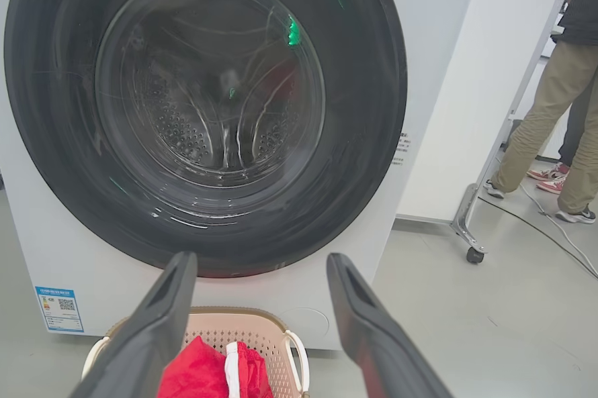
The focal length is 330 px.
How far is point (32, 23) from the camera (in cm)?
33.1
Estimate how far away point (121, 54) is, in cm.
39.1
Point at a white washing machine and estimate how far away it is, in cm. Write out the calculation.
Location: (199, 105)
Endpoints: (0, 160), (411, 160)
Apparent size = 411 - 0 = 411 px
Real size ~ 54.5 cm
Distance = focal length * real size / apparent size = 330 * 54.5 / 411 = 43.8 cm
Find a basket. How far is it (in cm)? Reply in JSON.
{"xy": [226, 325], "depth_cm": 53.8}
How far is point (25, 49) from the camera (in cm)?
34.1
